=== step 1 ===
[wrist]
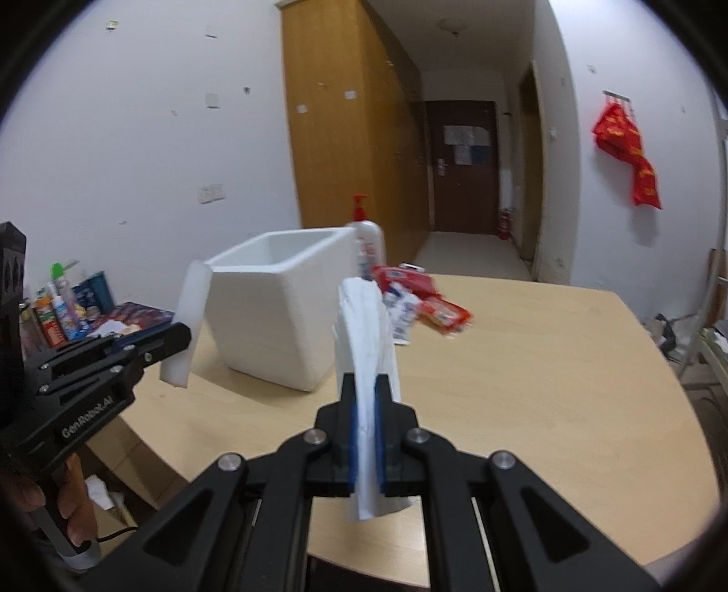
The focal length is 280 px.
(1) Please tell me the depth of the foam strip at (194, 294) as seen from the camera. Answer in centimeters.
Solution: roughly 17.6 centimetres
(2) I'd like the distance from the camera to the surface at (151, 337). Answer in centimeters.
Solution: roughly 13.3 centimetres
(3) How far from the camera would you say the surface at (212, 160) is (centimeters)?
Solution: roughly 112.5 centimetres
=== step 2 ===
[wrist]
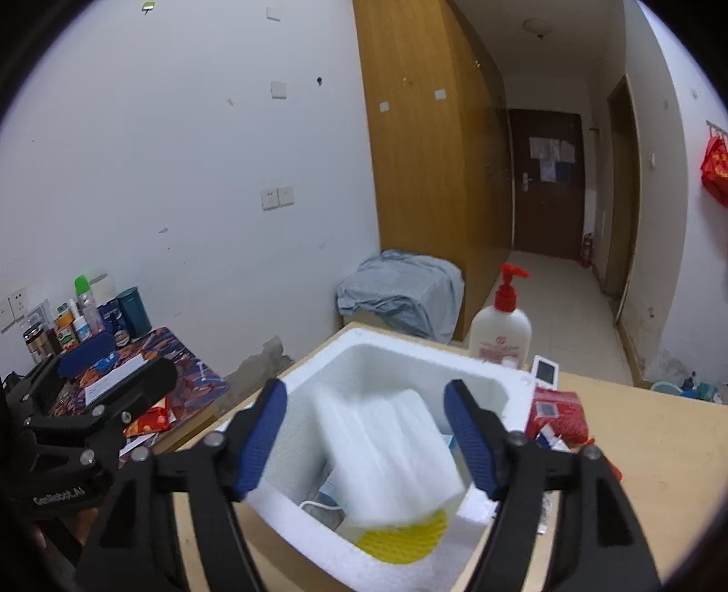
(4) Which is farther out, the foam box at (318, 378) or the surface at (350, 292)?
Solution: the surface at (350, 292)
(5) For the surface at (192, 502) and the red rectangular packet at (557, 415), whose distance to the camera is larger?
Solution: the red rectangular packet at (557, 415)
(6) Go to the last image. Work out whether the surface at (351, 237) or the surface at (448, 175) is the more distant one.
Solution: the surface at (351, 237)
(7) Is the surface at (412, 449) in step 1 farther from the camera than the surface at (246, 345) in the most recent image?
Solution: no
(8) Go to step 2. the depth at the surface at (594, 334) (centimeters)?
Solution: roughly 157.9 centimetres
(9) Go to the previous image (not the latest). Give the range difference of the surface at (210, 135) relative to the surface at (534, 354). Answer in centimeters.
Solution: roughly 71.7 centimetres
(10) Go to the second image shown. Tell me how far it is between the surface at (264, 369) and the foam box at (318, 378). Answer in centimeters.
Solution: roughly 111.3 centimetres
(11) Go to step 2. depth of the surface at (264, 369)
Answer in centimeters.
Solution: roughly 122.2 centimetres
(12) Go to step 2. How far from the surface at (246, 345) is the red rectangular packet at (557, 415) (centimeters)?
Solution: roughly 114.4 centimetres
